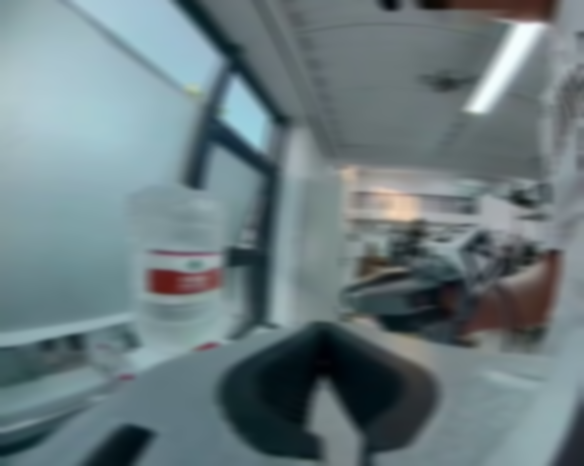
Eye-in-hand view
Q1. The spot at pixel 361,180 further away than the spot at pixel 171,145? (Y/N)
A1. Y

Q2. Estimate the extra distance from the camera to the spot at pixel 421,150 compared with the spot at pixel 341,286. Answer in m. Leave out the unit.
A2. 0.78

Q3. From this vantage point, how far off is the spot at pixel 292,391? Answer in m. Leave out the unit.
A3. 0.07

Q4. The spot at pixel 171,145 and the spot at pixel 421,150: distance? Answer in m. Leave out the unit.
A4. 3.31

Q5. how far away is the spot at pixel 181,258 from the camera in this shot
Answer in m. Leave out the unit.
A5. 0.40

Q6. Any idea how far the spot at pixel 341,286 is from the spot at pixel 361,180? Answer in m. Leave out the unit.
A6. 4.32

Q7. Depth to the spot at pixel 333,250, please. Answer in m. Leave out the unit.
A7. 1.57

